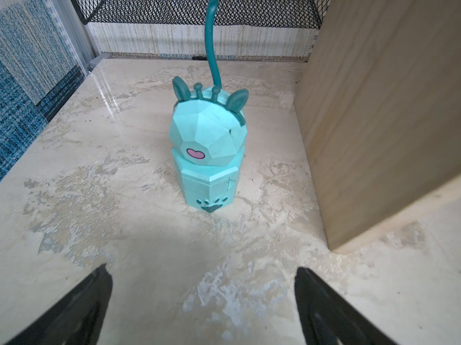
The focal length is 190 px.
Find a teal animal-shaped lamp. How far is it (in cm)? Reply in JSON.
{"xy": [208, 131], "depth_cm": 12.6}
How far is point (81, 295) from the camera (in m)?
0.074
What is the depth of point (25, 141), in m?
0.300
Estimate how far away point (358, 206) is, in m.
0.131
